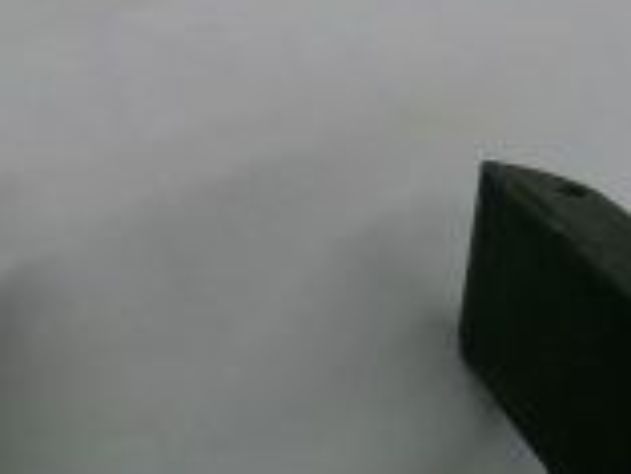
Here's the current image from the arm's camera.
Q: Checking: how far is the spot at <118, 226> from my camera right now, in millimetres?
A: Approximately 125 mm.
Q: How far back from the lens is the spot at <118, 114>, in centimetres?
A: Approximately 13.3 cm.
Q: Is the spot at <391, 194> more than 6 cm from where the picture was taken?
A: Yes.
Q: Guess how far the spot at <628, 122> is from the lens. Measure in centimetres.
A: Approximately 14.7 cm.
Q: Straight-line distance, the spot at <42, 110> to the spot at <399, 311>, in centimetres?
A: Approximately 6.2 cm.
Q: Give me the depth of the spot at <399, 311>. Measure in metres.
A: Approximately 0.128 m.
